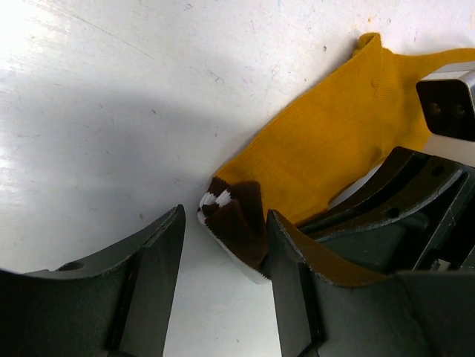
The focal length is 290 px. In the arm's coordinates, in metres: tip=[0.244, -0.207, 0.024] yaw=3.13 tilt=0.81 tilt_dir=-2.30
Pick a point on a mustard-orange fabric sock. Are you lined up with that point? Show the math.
Mustard-orange fabric sock: at (340, 129)
Going straight down, the gripper lands at: (218, 211)
Gap right in the image ≈ 0.093 m
Gap up in the image ≈ 0.037 m
Image right, in the arm's axes = (cos(yaw), sin(yaw)) = (cos(3.13), sin(3.13)) = (-1.000, 0.012)
Image up, in the arm's axes = (-sin(yaw), cos(yaw)) = (-0.012, -1.000)
Move = gap right × image right + gap up × image up = 0.093 × (-1.000, 0.012) + 0.037 × (-0.012, -1.000) = (-0.093, -0.036) m
Goal = tip + move = (0.244, -0.207) + (-0.093, -0.036) = (0.151, -0.243) m
Distance to move = √((-0.093)² + (-0.036)²) = 0.100 m
Lined up (within 0.02 m)? 0.100 ≥ 0.02, so no
